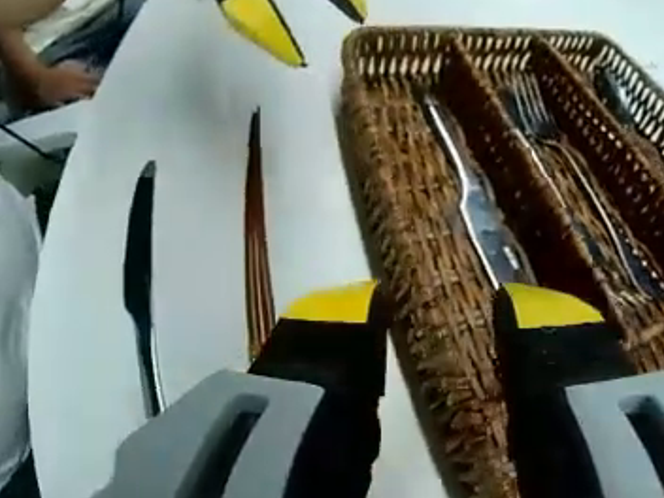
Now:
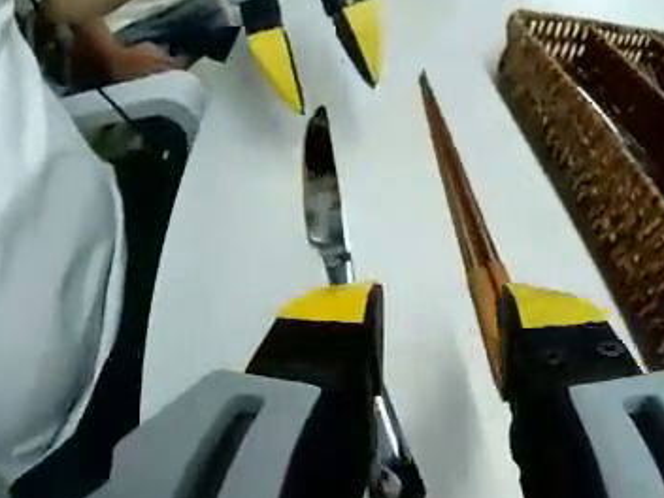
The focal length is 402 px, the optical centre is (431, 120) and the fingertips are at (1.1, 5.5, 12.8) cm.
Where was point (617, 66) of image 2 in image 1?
[482, 86]
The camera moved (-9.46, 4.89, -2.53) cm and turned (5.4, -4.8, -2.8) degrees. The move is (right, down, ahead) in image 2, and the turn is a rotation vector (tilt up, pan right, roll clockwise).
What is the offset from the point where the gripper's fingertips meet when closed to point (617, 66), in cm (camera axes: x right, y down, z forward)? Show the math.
Match in image 1: (482, 86)
Lens distortion: too large to triangulate
Estimated depth: about 29.4 cm
Right of the camera: about 14.8 cm
Down from the camera: about -4.2 cm
From the fingertips = (right, down, depth) - fingertips = (14.8, -4.2, 29.4) - (1.1, 5.5, 12.8) = (13.7, -9.7, 16.6) cm
Between the fingers? no
